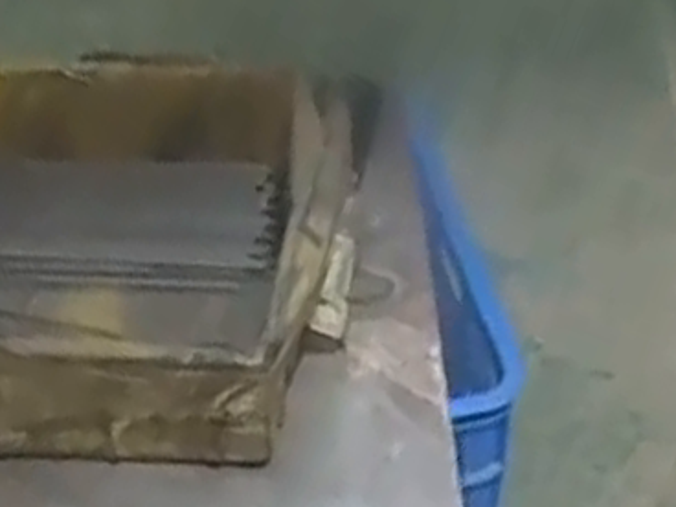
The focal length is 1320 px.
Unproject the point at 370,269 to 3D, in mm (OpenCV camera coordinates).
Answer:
(14, 7, 596)

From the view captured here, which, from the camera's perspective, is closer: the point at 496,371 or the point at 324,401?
the point at 324,401

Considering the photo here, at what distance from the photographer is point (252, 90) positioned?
60.1 centimetres

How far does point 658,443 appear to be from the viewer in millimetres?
1360

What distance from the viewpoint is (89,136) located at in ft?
2.028

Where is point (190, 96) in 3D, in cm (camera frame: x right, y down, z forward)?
(-6.8, -7.3, 60.6)

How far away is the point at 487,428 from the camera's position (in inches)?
42.79

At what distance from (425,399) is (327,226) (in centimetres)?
8.7

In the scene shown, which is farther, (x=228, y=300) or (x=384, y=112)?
(x=384, y=112)

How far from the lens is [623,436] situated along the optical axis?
1364mm

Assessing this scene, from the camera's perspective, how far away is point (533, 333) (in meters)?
1.427

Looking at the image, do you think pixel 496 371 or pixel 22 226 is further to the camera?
pixel 496 371

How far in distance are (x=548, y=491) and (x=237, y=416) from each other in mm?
862

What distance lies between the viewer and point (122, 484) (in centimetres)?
53.3

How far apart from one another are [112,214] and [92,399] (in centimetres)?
14.5

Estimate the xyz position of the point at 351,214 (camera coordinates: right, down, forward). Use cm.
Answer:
(0.6, -1.9, 62.1)

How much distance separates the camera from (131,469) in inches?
21.09

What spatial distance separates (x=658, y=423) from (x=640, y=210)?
11.88 inches

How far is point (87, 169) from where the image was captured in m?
0.623

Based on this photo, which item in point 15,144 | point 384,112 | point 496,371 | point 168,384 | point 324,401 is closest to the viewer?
point 168,384

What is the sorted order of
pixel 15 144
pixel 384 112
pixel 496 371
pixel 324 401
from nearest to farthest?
1. pixel 324 401
2. pixel 15 144
3. pixel 384 112
4. pixel 496 371

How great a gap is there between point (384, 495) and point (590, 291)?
37.95 inches

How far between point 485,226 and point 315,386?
0.956m
